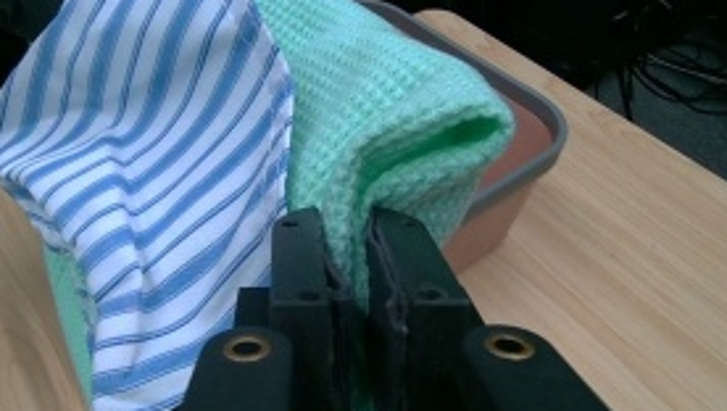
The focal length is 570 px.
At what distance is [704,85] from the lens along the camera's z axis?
177.0cm

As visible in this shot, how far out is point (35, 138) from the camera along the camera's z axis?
0.146 metres

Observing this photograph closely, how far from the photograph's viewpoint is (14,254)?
13.41 inches

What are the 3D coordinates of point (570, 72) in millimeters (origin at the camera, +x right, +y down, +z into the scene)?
(565, -368, 1665)

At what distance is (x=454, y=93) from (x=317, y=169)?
0.089 feet

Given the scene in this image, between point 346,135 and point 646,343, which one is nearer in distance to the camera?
point 346,135

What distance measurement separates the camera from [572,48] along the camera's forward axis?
1.619 metres

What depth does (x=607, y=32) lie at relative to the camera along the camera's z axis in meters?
1.570

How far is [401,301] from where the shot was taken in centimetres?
7.7

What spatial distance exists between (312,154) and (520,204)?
0.261 meters

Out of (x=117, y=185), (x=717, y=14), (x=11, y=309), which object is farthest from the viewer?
(x=717, y=14)

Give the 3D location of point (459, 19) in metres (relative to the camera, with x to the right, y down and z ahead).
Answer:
(0.093, -0.183, 0.583)

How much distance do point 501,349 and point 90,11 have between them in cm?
11.8

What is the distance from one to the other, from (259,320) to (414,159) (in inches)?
1.68

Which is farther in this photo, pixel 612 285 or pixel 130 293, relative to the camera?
pixel 612 285

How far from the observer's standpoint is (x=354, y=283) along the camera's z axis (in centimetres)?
9.7

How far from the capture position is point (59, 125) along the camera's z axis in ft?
0.476

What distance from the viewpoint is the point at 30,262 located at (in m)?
0.338

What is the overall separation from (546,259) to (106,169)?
0.309m

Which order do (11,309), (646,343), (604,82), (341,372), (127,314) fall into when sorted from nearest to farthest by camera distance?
1. (341,372)
2. (127,314)
3. (11,309)
4. (646,343)
5. (604,82)

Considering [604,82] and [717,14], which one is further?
[717,14]

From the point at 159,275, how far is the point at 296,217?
1.46 inches

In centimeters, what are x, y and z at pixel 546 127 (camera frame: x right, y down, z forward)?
(10.4, -4.5, 34.5)
